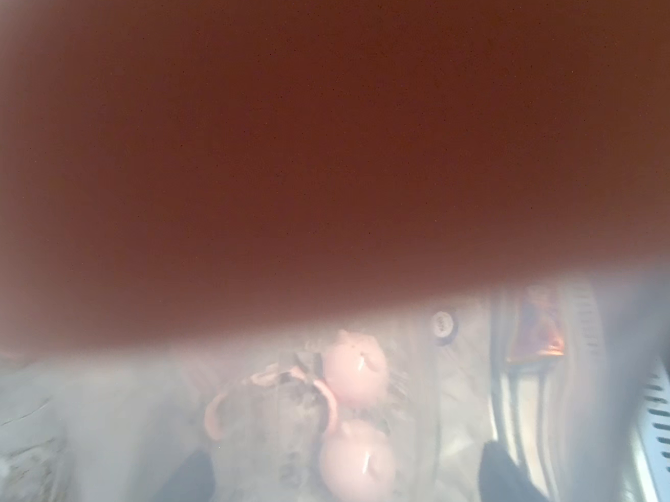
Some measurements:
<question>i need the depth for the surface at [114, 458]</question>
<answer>32.4 cm.</answer>
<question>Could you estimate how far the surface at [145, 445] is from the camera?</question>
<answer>32.8 cm.</answer>
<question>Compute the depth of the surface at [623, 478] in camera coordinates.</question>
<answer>27.8 cm.</answer>
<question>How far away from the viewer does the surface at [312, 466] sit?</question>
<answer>30.4 cm.</answer>
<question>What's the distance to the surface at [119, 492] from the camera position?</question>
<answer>30.5 cm.</answer>
